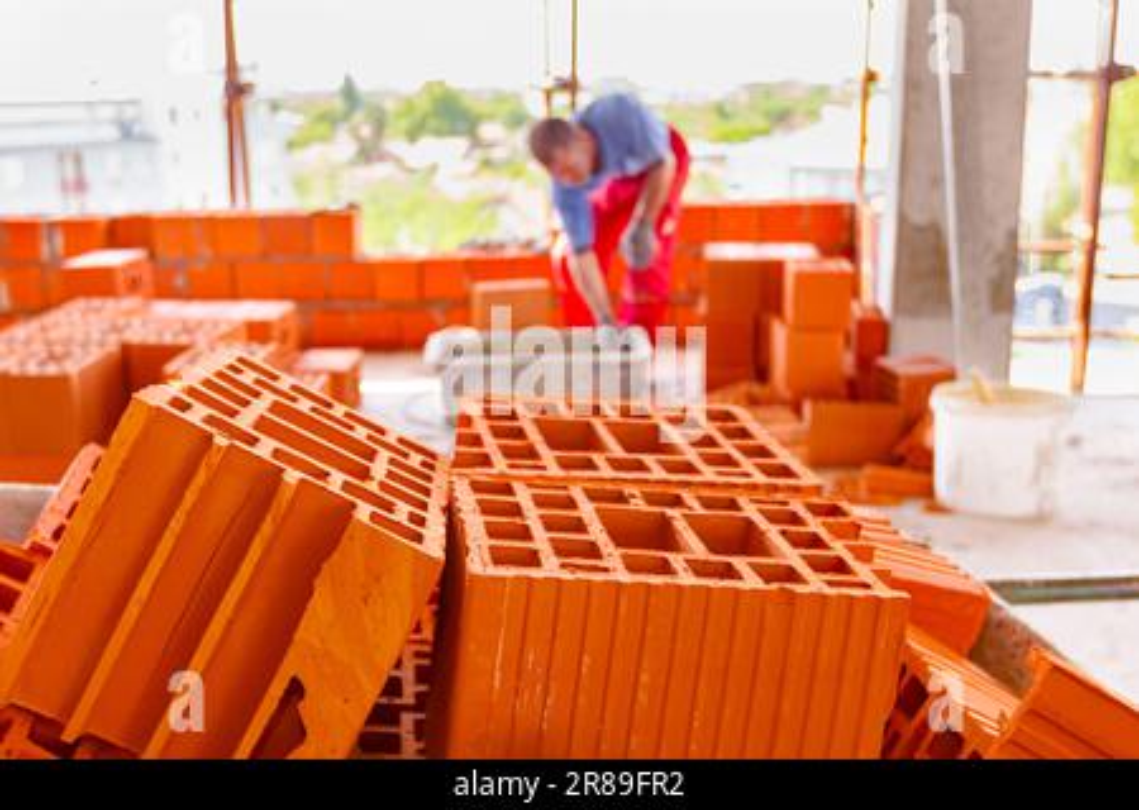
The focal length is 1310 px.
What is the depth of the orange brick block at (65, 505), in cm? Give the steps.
Opposite edges: (95, 443), (32, 554)
Physical size ≈ 36.8 cm
Apparent size = √((95 - 32)² + (554 - 443)²) = 128 px
Distance = focal length × physical size / apparent size = 1310 × 36.8 / 128 = 376.6 cm
